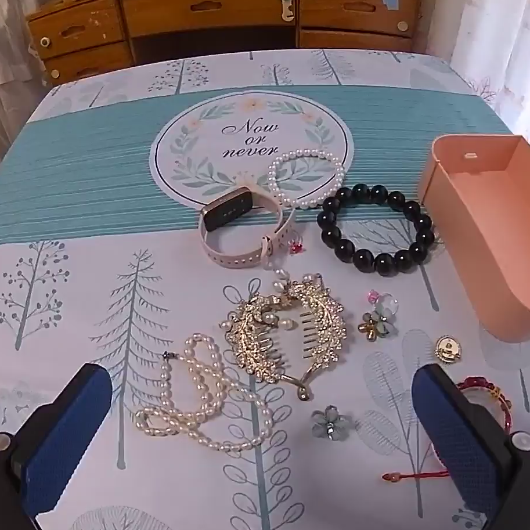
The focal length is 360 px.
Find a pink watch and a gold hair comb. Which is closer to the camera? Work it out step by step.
Pink watch: at (241, 200), depth ~ 27.5 cm
Gold hair comb: at (250, 323), depth ~ 23.1 cm
Depths: 23.1 < 27.5
Closer to the camera: gold hair comb
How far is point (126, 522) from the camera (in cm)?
15.9
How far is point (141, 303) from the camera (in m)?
0.246
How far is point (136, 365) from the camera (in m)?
0.220
